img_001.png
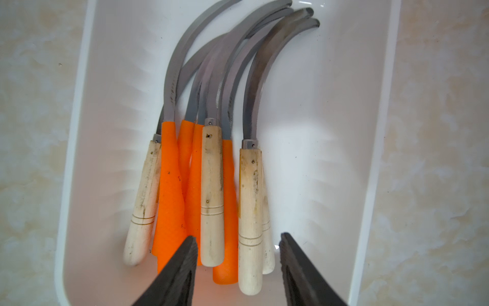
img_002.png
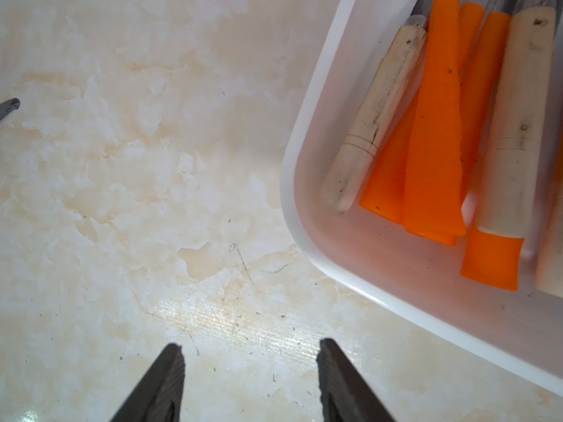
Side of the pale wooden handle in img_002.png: right.
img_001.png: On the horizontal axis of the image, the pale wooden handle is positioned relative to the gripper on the left.
